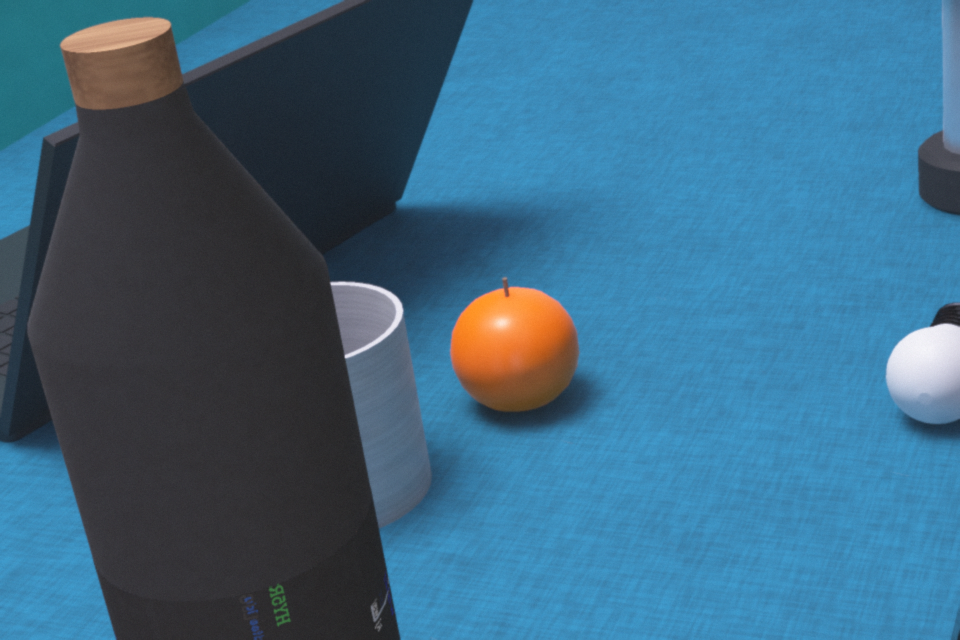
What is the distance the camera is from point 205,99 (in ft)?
2.749

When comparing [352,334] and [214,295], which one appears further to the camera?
[352,334]

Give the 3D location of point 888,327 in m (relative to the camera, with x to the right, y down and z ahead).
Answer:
(0.222, 0.004, 0.889)

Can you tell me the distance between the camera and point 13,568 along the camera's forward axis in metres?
0.792

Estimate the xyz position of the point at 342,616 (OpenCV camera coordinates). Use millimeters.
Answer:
(-41, 89, 493)

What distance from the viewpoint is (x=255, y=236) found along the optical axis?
0.453 m

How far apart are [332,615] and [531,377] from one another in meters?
0.351

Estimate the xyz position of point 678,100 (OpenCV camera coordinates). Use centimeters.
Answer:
(15.3, -16.9, 126.2)

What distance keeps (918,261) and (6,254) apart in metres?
0.610

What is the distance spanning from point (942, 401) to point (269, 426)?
1.371ft

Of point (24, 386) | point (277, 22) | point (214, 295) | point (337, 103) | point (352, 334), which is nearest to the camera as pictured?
point (214, 295)

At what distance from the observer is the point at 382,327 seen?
2.658ft

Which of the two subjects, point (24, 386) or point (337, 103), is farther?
point (337, 103)

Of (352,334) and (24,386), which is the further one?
(24,386)

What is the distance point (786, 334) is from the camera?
2.946ft

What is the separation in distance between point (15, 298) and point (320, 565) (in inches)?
25.08

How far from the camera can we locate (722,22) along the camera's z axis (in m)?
1.427

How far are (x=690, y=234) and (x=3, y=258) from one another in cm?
47.0

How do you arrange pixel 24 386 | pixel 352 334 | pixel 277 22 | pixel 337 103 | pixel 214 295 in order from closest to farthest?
pixel 214 295, pixel 352 334, pixel 24 386, pixel 337 103, pixel 277 22

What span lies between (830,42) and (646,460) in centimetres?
64.5

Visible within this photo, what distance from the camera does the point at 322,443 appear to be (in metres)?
0.473

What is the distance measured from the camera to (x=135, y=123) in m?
0.439

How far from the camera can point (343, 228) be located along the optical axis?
3.576ft
